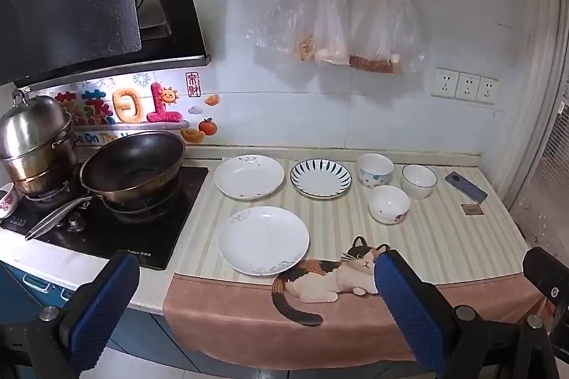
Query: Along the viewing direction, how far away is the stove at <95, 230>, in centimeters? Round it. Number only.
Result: 69
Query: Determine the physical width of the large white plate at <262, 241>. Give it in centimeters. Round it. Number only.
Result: 21
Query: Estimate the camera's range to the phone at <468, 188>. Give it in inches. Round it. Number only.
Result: 29
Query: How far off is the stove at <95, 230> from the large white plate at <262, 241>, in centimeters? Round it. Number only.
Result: 46
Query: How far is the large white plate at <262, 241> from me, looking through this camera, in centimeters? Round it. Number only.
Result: 66
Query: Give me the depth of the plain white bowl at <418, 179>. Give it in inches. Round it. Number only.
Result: 30
